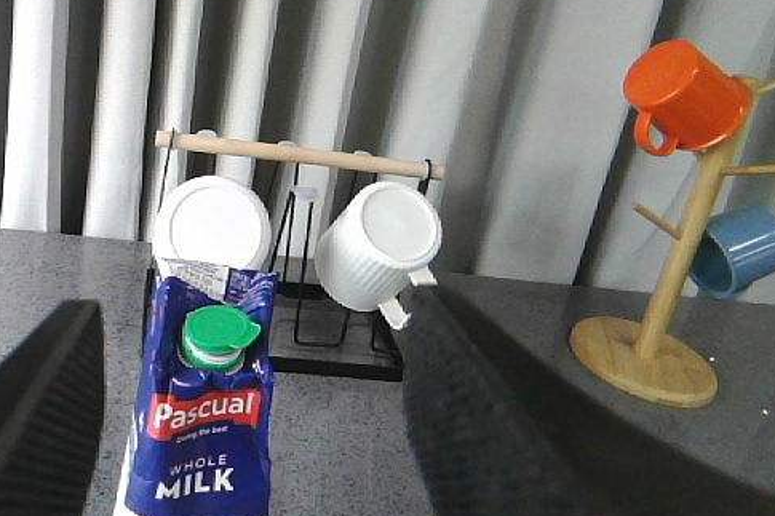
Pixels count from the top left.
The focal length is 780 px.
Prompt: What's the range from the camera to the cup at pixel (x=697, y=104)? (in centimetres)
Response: about 64 cm

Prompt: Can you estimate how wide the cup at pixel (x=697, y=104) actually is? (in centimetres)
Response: about 9 cm

